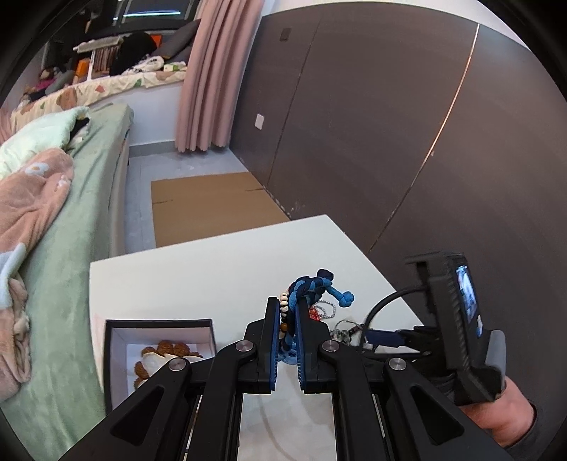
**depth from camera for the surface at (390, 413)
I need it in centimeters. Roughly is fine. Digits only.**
5

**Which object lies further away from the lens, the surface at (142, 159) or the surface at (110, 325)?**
surface at (142, 159)

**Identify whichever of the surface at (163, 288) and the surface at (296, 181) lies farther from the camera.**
surface at (296, 181)

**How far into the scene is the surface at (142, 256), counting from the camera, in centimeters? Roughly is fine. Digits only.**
26

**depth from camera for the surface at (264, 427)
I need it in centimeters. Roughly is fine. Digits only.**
16

